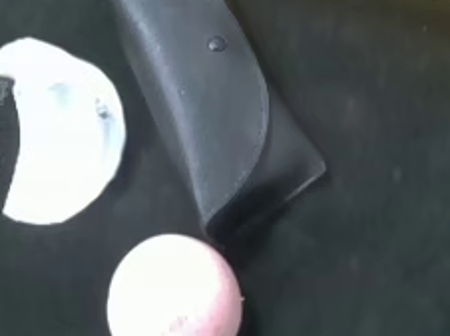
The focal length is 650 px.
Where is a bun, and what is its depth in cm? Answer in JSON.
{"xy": [176, 305], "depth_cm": 30.4}
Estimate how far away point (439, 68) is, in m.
0.334
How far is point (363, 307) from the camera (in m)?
0.315
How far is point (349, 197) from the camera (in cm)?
33.1
